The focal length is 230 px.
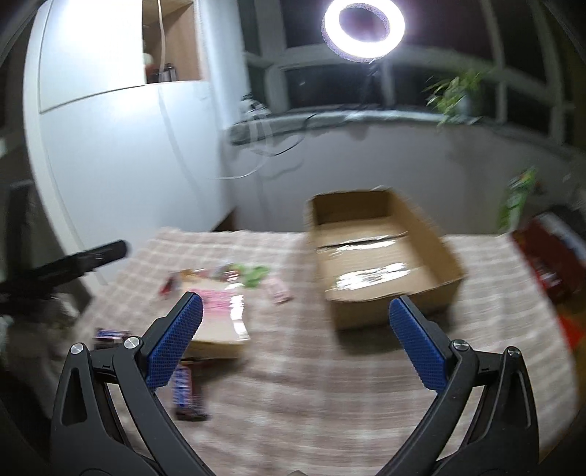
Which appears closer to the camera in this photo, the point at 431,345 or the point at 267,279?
the point at 431,345

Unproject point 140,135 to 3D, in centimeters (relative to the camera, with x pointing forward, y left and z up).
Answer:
(41.4, 36.9, 23.0)

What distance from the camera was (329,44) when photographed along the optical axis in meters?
0.999

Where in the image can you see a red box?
(549,264)

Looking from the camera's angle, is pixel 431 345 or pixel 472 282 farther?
pixel 472 282

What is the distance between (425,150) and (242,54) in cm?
86.6

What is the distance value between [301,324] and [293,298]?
0.043 meters

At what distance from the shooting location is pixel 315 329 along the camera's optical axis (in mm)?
238

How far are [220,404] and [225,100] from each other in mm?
881

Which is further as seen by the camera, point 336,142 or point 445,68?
point 445,68

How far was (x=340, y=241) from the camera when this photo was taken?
36.6 cm

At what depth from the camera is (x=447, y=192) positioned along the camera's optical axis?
2.084ft

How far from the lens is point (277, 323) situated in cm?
25.0

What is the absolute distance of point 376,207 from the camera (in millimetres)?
410

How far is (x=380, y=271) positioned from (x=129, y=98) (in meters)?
0.626

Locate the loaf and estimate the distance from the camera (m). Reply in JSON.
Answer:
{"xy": [220, 322], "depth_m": 0.213}

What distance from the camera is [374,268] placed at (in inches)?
11.96

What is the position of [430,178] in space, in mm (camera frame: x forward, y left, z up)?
(632, -446, 174)

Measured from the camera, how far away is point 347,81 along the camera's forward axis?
1.135m
